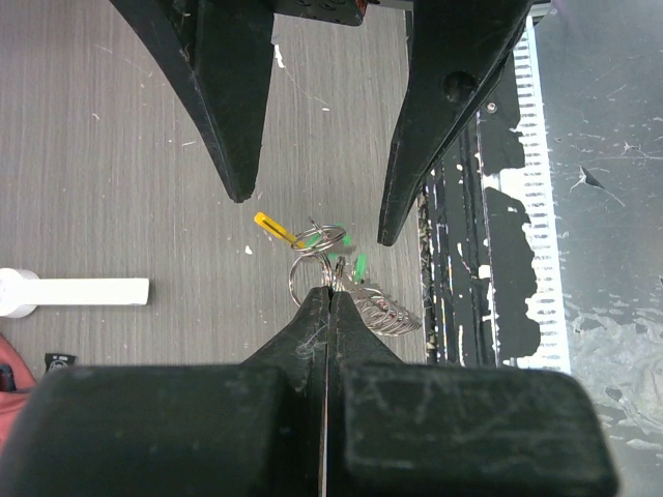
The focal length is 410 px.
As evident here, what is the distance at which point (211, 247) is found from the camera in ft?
1.531

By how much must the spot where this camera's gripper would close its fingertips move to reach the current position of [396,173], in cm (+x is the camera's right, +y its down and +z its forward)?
(2.3, -4.2, -1.9)

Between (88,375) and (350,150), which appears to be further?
(350,150)

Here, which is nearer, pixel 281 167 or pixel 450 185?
pixel 450 185

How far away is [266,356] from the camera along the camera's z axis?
0.280 feet

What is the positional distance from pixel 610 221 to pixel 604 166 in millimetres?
57

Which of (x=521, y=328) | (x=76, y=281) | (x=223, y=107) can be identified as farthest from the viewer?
(x=76, y=281)

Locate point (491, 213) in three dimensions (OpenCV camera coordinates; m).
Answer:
(0.167, -0.038, 0.422)

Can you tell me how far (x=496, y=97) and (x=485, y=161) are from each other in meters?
0.071

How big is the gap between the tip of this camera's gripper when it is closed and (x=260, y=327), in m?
0.315

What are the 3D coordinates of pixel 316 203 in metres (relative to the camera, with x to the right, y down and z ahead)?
(-0.017, -0.052, 0.454)

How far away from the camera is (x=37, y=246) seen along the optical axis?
50.2 centimetres

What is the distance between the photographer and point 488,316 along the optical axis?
0.413m

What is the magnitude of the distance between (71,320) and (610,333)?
59.2cm

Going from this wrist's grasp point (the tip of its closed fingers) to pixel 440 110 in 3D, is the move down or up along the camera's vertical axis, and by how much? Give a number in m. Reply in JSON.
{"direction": "up", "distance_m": 0.054}

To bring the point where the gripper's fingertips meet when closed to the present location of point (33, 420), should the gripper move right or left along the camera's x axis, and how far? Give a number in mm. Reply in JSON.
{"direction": "left", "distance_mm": 22}

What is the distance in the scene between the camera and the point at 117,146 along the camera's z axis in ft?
1.643

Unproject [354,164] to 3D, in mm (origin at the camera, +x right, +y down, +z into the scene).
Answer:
(26, -96, 453)

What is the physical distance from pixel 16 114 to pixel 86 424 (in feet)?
2.178

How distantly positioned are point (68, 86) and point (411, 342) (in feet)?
1.753

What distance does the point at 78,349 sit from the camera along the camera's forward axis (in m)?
0.478

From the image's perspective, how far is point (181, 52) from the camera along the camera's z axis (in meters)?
0.120

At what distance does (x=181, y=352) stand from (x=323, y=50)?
386 mm

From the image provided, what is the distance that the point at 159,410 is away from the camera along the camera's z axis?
0.033m

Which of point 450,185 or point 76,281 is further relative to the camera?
point 76,281

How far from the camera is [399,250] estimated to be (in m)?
0.435

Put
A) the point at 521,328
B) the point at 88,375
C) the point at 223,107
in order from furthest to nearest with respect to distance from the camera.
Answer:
the point at 521,328
the point at 223,107
the point at 88,375
